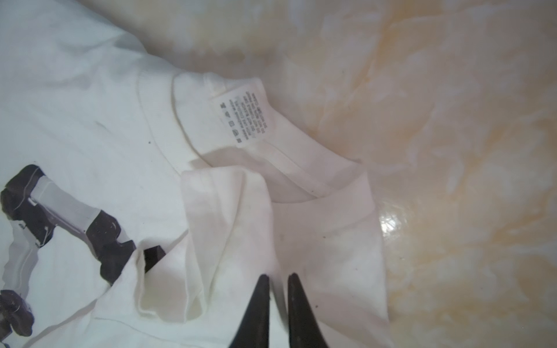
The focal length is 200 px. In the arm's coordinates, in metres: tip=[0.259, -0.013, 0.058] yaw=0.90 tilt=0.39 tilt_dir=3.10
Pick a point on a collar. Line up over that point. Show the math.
Collar: at (301, 168)
Where the gripper would land: (290, 237)
Gap right in the picture ≈ 0.007 m
Gap up in the picture ≈ 0.048 m
Picture right, in the arm's axes = (cos(yaw), sin(yaw)) = (cos(0.90), sin(0.90)) = (0.622, 0.783)
Picture up, in the arm's axes = (-sin(yaw), cos(yaw)) = (-0.783, 0.622)
Move = gap right × picture right + gap up × picture up = 0.007 × (0.622, 0.783) + 0.048 × (-0.783, 0.622) = (-0.033, 0.035) m
Goal = tip + move = (0.259, -0.013) + (-0.033, 0.035) = (0.226, 0.022) m
Length of the move = √((-0.033)² + 0.035²) = 0.048 m
Lined up already (within 0.02 m)? 0.048 ≥ 0.02, so no
